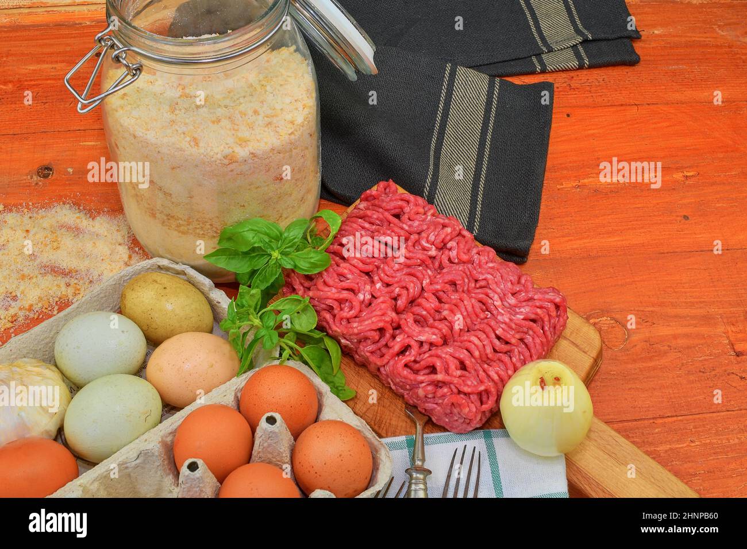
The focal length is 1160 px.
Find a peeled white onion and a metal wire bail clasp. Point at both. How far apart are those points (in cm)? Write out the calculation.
Peeled white onion: at (546, 408), depth ≈ 64.4 cm
Metal wire bail clasp: at (116, 57), depth ≈ 64.4 cm
Difference across the image ≈ 30.9 cm
Depth difference = 64.4 - 64.4 = 0.0 cm
Total distance = √(difference across the image² + depth difference²) = √(30.9² + 0.0²) = 30.9 cm
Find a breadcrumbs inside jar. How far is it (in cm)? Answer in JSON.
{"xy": [216, 149], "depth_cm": 65.3}
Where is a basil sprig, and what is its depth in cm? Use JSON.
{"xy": [264, 283], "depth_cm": 68.5}
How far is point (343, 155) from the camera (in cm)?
81.5
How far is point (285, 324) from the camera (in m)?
0.68
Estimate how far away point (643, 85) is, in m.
0.90
